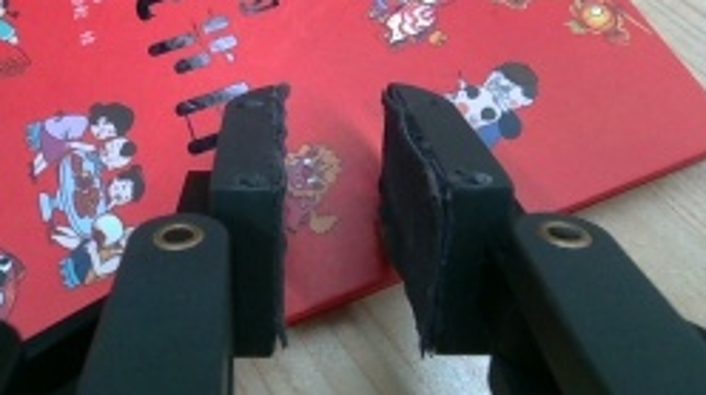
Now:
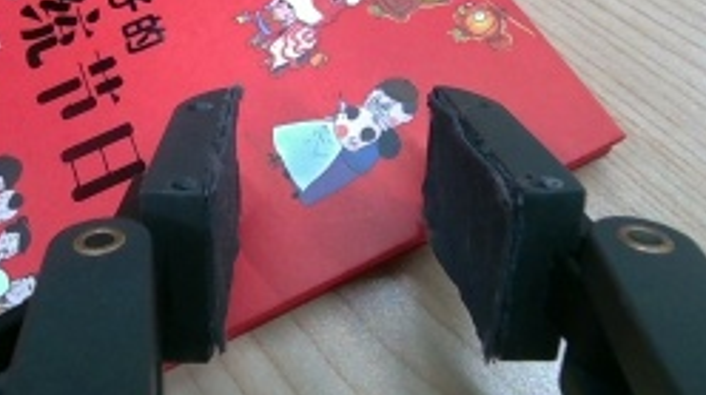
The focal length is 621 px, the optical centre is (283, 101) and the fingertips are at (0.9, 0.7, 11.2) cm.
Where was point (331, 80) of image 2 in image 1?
[450, 59]
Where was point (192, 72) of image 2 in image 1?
[308, 39]
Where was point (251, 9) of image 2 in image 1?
out of view
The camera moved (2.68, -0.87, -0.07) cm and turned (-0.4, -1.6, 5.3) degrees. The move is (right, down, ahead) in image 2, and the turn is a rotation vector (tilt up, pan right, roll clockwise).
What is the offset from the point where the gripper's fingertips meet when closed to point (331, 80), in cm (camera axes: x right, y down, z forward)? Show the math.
Same point in image 1: (450, 59)
Lens distortion: small
Corrected for the turn = (450, 59) rotated by (0.4, 1.6, -5.3) degrees = (464, 38)
Shift in x = 464 - 331 = 133 px
Pixels from centre = 464 - 283 = 181 px
Depth = (focal length * move right - pixels from centre * move ahead) / shift = (621 * 2.68 - 181 * (-0.07)) / 133 = (1664.28 - (-12.67)) / 133 = 1676.95 / 133 = 12.6 cm
Right of the camera = (x - centre x) * depth / focal length = (331 - 283) * 12.6 / 621 = 1.0 cm
Down from the camera = (y - centre y) * depth / focal length = (80 - 101) * 12.6 / 621 = -0.4 cm
Offset = (right, down, depth) - fingertips = (1.0, -0.4, 12.6) - (0.9, 0.7, 11.2) = (0.1, -1.1, 1.4) cm
Would closing now pinch that exact spot? no
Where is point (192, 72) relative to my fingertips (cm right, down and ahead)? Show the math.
Same point in image 1: (308, 39)
Lens distortion: small
Corrected for the turn = (308, 39) rotated by (0.4, 1.6, -5.3) degrees = (319, 32)
Shift in x = 319 - 192 = 127 px
Pixels from centre = 319 - 283 = 36 px
Depth = (focal length * move right - pixels from centre * move ahead) / shift = (621 * 2.68 - 36 * (-0.07)) / 127 = (1664.28 - (-2.52)) / 127 = 1666.8 / 127 = 13.1 cm
Right of the camera = (x - centre x) * depth / focal length = (192 - 283) * 13.1 / 621 = -1.9 cm
Down from the camera = (y - centre y) * depth / focal length = (72 - 101) * 13.1 / 621 = -0.6 cm
Offset = (right, down, depth) - fingertips = (-1.9, -0.6, 13.1) - (0.9, 0.7, 11.2) = (-2.8, -1.3, 1.9) cm
Would closing now pinch that exact spot? no
